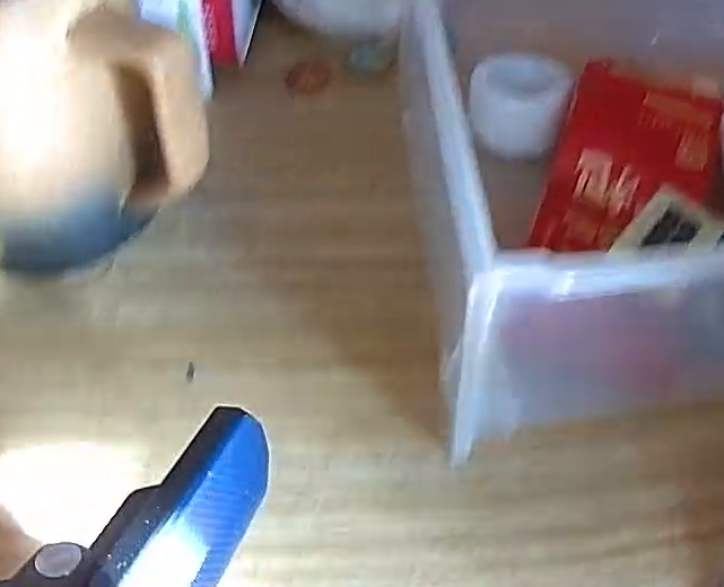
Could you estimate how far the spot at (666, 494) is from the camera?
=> 17.3cm.
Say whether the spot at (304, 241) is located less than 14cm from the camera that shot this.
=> Nope.
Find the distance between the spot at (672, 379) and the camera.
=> 17.5cm.
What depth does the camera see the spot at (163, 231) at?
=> 24.4cm.
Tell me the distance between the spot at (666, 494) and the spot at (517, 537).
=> 4.4cm.
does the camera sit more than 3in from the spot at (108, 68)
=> Yep.
